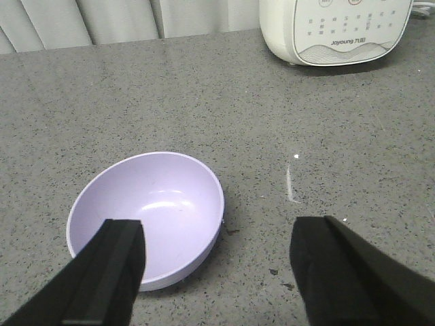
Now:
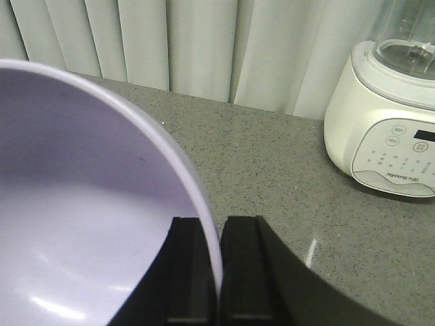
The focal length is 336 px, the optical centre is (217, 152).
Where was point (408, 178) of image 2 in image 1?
[354, 40]
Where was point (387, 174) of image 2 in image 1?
[332, 44]
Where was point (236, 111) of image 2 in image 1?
[168, 43]
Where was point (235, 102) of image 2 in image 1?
[166, 36]
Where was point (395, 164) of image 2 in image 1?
[336, 27]
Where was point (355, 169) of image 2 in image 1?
[299, 50]
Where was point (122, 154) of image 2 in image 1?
out of view
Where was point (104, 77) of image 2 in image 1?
[18, 51]
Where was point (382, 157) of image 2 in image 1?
[321, 25]
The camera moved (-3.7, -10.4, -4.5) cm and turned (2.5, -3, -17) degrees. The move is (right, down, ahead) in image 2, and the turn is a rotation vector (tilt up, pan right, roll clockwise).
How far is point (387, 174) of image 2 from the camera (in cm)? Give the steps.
Match in image 1: (332, 44)
Lens distortion: small
Corrected for the turn = (332, 44) rotated by (-2.5, 3, 17) degrees = (375, 99)
Shift in y = 99 − 174 = -75 px
Pixels from centre = 99 − 152 = -53 px
Depth = (focal length × move down − pixels from centre × move ahead) ÷ shift = (336 × (-10.4) − (-53) × (-4.5)) ÷ (-75) = (-3494.4 − 238.5) ÷ (-75) = -3732.9 ÷ (-75) = 49.8 cm
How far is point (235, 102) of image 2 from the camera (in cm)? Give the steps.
Match in image 1: (166, 36)
Lens distortion: small
Corrected for the turn = (166, 36) rotated by (-2.5, 3, 17) degrees = (217, 45)
Shift in y = 45 − 102 = -57 px
Pixels from centre = 45 − 152 = -107 px
Depth = (focal length × move down − pixels from centre × move ahead) ÷ shift = (336 × (-10.4) − (-107) × (-4.5)) ÷ (-57) = (-3494.4 − 481.5) ÷ (-57) = -3975.9 ÷ (-57) = 69.8 cm
